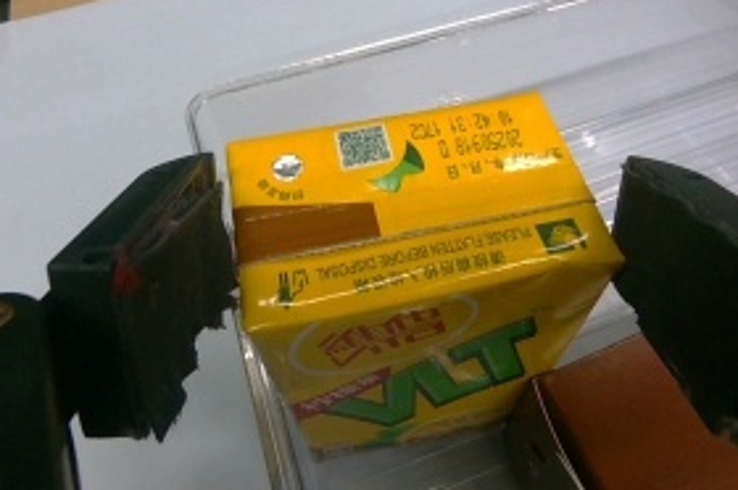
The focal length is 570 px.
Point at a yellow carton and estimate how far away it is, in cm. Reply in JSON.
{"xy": [428, 251], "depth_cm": 9.7}
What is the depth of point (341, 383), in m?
0.10
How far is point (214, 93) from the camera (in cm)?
17.0
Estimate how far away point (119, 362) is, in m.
0.07
